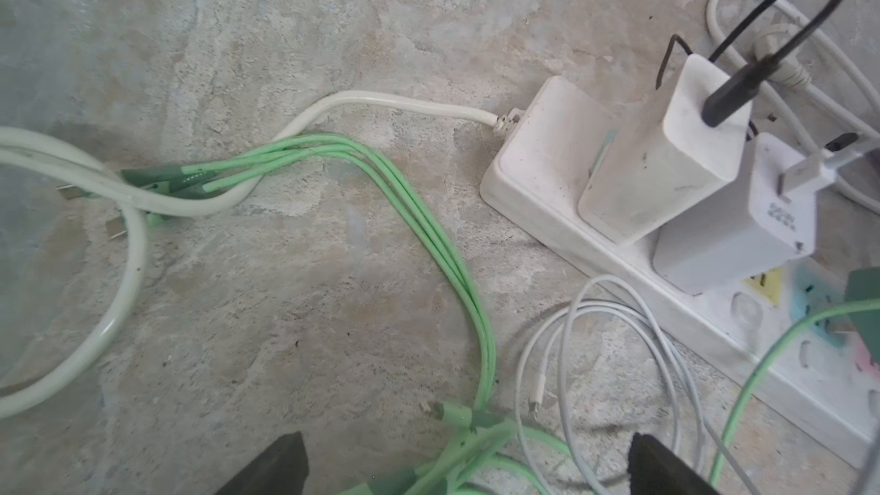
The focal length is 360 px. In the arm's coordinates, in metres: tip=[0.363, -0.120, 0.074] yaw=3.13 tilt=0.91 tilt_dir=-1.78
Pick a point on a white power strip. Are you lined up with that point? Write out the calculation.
White power strip: pixel (727, 323)
Going straight down, the gripper lands at: (424, 439)
Offset right in the picture ≈ 0.144 m
Offset up in the picture ≈ 0.046 m
Picture right, in the arm's axes = (cos(yaw), sin(yaw)) = (cos(3.13), sin(3.13)) = (-1.000, 0.012)
Picture up, in the arm's axes = (-sin(yaw), cos(yaw)) = (-0.012, -1.000)
Move = offset right × picture right + offset up × picture up = 0.144 × (-1.000, 0.012) + 0.046 × (-0.012, -1.000) = (-0.145, -0.044) m
New position = tip + move = (0.363, -0.120) + (-0.145, -0.044) = (0.218, -0.164) m
Length of the move = √((-0.145)² + (-0.044)²) = 0.152 m
Lined up (within 0.02 m)? 0.152 ≥ 0.02, so no
